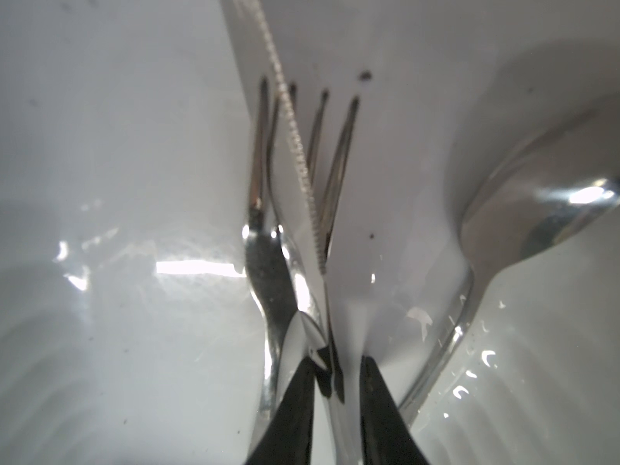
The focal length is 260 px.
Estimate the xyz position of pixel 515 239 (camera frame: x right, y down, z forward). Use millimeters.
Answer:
(52, 2, 62)

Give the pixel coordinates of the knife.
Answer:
[300,169]

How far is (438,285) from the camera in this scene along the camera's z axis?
7.8 centimetres

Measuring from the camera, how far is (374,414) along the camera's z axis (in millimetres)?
61

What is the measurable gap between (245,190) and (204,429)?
10.5 cm

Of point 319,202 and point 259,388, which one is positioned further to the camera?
point 259,388

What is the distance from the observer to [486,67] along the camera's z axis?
0.159ft

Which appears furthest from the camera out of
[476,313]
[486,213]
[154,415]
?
[154,415]

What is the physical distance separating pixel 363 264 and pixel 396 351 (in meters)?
0.04

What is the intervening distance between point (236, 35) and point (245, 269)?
5.1 centimetres

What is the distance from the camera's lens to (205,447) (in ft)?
0.41

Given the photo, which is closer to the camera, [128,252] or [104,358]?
[128,252]

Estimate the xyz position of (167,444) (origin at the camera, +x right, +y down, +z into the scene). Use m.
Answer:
(-0.061, 0.087, 0.125)

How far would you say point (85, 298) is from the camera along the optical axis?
0.08 m

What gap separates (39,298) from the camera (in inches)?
2.85

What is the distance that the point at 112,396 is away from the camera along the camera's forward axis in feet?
0.34

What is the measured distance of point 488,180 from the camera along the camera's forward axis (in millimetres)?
59

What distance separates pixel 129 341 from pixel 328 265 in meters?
0.07
